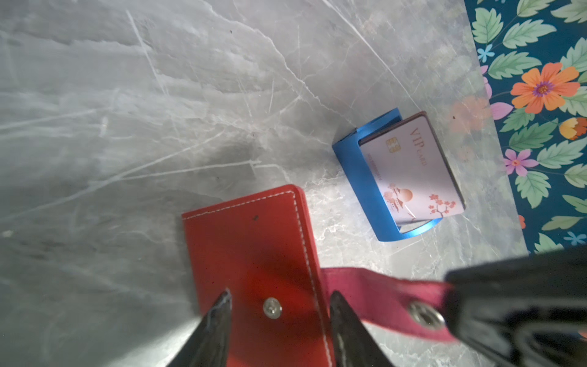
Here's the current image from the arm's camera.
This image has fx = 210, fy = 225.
max dimension of the whitish-pink credit card near (402, 154) = 88 millimeters
sensor-to-whitish-pink credit card near (402, 154) distance = 177 millimeters
